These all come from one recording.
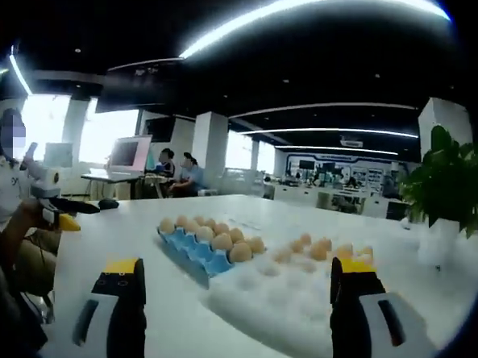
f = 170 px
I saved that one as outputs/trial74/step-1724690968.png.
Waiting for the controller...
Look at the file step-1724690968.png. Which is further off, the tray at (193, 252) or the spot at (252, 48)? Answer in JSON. {"value": "spot at (252, 48)"}
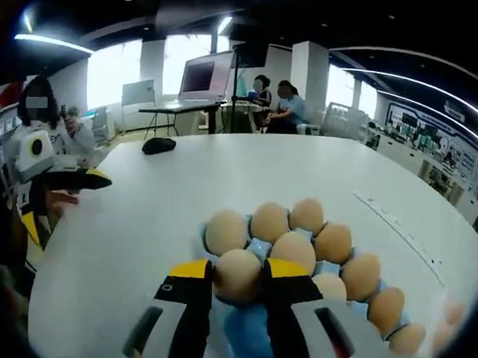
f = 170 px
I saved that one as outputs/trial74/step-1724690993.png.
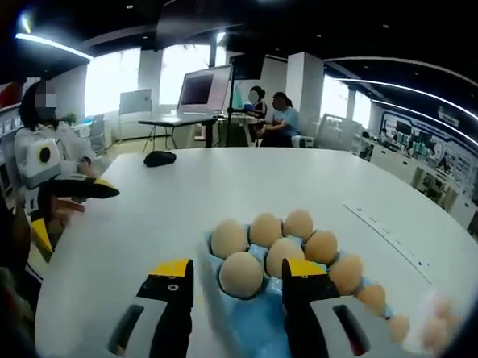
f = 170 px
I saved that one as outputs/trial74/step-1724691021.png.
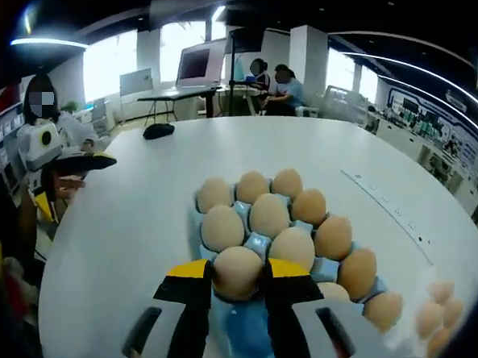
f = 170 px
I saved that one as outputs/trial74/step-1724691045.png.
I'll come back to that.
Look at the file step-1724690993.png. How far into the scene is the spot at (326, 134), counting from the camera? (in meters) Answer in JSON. {"value_m": 1.686}
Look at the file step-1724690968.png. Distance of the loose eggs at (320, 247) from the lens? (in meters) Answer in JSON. {"value_m": 0.289}
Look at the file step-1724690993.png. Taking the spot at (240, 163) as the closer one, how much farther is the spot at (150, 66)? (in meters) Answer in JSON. {"value_m": 2.815}
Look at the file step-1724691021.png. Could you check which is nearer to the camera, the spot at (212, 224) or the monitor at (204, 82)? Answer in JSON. {"value": "spot at (212, 224)"}
